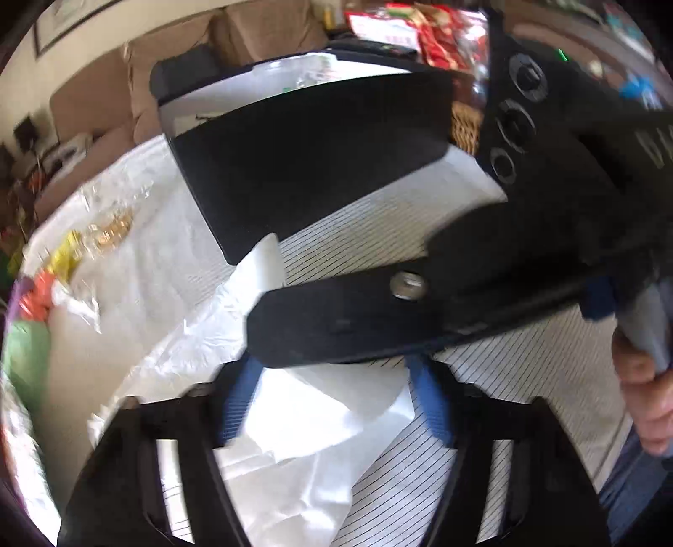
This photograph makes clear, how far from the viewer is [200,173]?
0.451 ft

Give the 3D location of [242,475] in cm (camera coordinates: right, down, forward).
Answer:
(-5.8, 12.9, 12.2)

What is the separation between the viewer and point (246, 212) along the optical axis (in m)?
0.180

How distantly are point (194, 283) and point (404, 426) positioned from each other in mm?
207

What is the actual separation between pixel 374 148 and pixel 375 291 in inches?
7.50

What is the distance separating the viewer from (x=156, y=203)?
307 mm

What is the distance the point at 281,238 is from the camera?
22.3 cm

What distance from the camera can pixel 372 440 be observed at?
13.5 cm

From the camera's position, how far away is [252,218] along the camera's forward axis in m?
0.187

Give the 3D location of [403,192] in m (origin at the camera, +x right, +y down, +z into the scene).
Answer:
(0.075, -0.087, 0.266)

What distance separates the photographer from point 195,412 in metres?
0.065

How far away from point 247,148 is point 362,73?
27.8 cm

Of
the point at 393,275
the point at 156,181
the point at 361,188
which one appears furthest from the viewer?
the point at 156,181

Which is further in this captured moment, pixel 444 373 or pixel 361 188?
pixel 361 188

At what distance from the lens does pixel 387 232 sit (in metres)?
0.234

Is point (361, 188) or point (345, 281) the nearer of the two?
point (345, 281)

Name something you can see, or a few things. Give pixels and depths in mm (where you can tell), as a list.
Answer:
- white paper bag (311, 412)
- black bin (311, 164): 187 mm
- striped tablecloth (378, 235): 232 mm

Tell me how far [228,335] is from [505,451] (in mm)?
213
